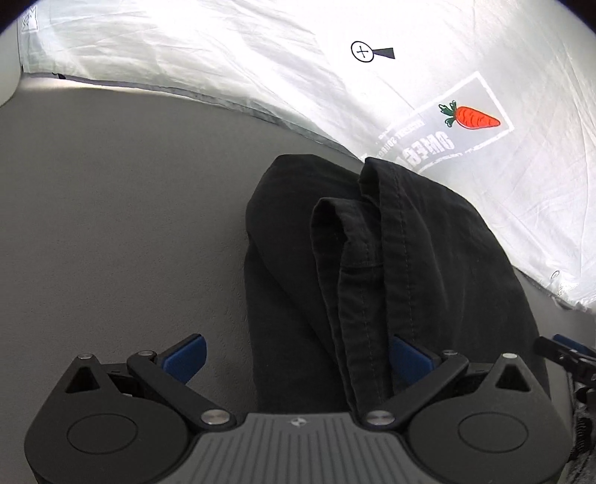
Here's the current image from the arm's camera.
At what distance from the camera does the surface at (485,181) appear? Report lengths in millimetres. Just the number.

312

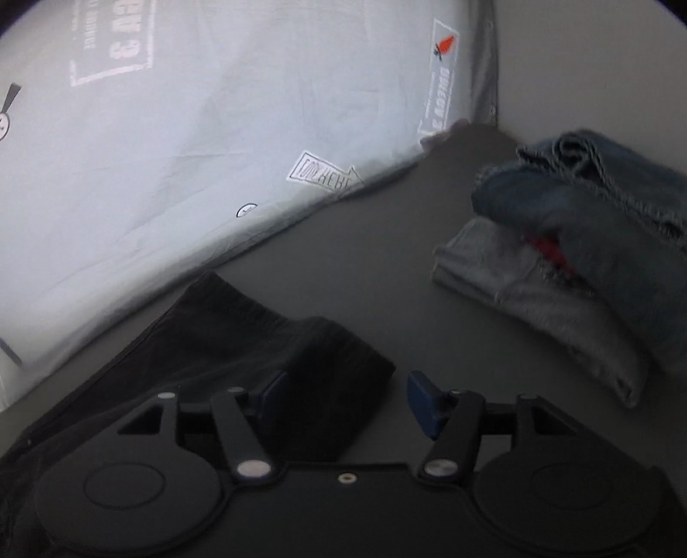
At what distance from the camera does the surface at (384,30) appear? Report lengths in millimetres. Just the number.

303

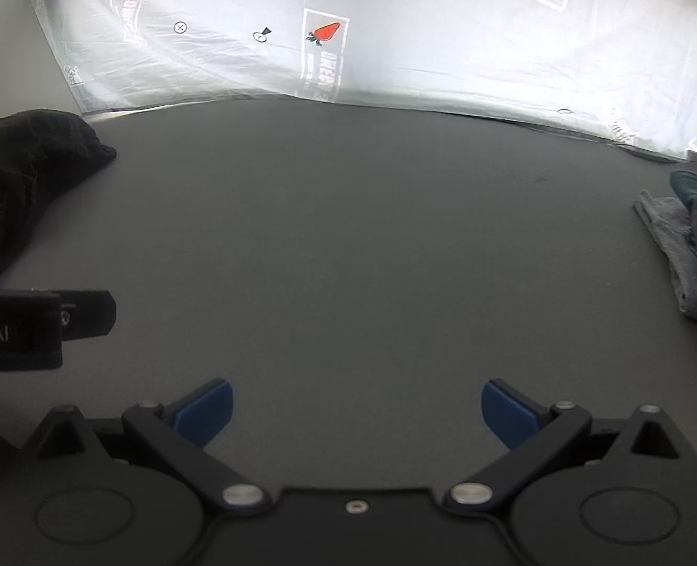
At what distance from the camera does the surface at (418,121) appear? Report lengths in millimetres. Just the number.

661

